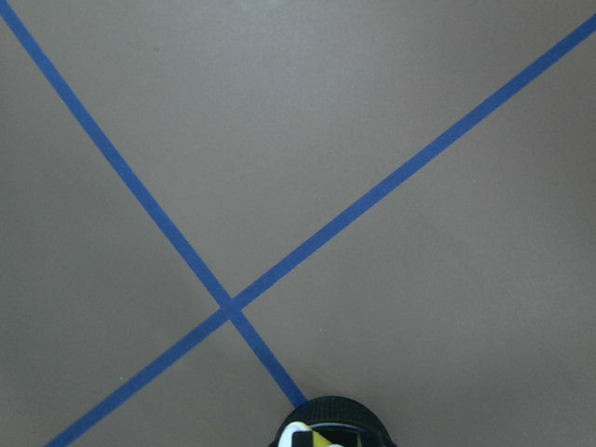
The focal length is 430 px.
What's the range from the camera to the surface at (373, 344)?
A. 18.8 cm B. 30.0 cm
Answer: B.
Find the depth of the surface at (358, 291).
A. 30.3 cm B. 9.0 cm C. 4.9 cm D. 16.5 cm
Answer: A.
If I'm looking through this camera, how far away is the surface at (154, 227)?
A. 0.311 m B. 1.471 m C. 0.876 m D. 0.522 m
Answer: A.
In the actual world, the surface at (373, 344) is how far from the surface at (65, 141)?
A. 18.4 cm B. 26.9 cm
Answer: B.
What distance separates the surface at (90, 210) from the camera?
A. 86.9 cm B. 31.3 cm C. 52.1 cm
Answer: B.
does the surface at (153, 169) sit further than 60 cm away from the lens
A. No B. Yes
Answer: A.
